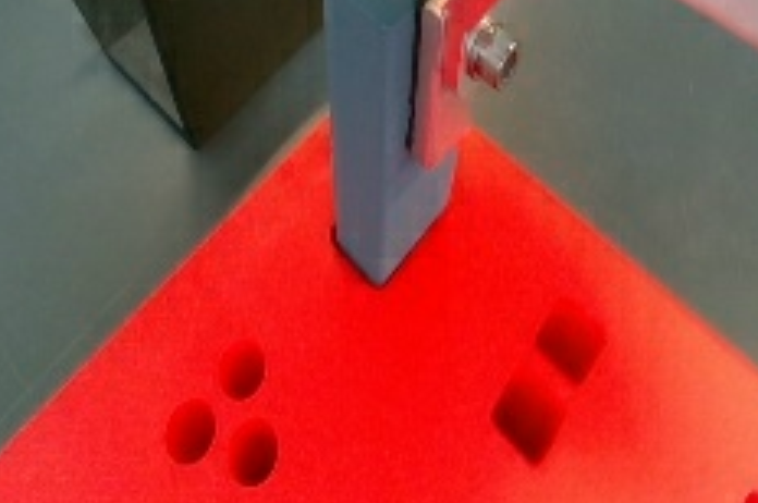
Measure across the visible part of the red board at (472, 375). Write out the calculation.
Physical size ≈ 21.4 cm
Opposite edges: (80, 375), (756, 375)
Apparent size = 756 - 80 = 676 px
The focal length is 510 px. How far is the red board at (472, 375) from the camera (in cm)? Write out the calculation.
Depth = focal length · physical size / apparent size = 510 · 21.4 / 676 = 16.1 cm
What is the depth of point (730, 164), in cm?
25.9
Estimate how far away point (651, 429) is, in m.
0.154
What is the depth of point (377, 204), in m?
0.154
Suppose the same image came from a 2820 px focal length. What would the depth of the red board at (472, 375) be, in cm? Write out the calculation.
Depth = focal length · physical size / apparent size = 2820 · 21.4 / 676 = 89.3 cm
